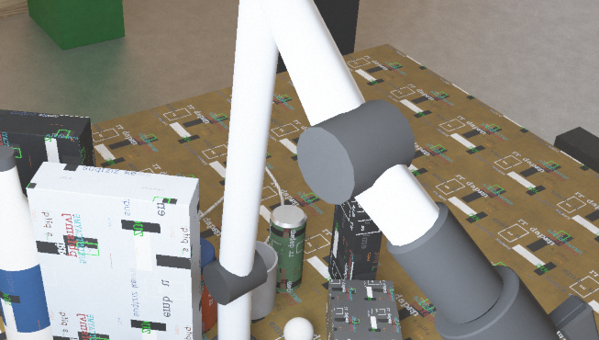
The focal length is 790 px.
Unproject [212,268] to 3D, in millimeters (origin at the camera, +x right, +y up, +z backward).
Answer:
(-105, -119, -952)

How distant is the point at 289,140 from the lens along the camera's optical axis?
1.545 m

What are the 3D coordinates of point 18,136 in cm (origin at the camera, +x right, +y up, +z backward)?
(-39.1, 4.7, -111.1)

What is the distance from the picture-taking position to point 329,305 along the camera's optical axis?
3.606 feet

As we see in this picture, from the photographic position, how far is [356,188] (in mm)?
507

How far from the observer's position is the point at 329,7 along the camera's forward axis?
2.593 metres

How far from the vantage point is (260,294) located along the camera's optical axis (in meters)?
1.122

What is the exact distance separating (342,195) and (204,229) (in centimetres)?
81.9

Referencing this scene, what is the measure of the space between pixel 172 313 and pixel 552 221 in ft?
2.398

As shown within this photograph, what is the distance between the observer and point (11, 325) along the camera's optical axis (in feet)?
3.433

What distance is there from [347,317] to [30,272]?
0.412m

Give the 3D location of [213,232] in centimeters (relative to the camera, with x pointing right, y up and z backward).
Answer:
(-14.2, -10.2, -130.3)

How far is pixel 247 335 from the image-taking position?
102.4 cm

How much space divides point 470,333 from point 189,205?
411mm

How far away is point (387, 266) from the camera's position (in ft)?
4.124

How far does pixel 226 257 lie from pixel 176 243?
0.065 meters

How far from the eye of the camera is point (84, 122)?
3.741 ft
